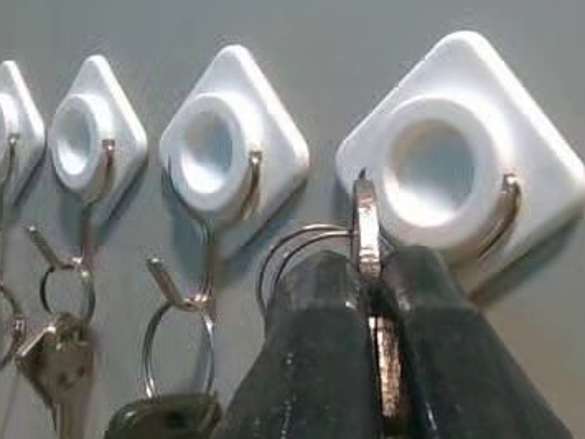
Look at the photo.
Operator: If you measured straight from the spot at pixel x=83, y=334 to the spot at pixel x=60, y=84 with a ruler, what would you get?
a: 139 mm
b: 80 mm
Robot: b: 80 mm
Operator: Is the separation between the spot at pixel x=94, y=378 and the camera under 510 mm?
a: Yes
b: No
Robot: a: Yes
Operator: Could you estimate how much farther the spot at pixel x=83, y=334 is from the camera than the spot at pixel x=442, y=127?
a: 58 mm
b: 23 mm
c: 92 mm
d: 37 mm
Robot: c: 92 mm
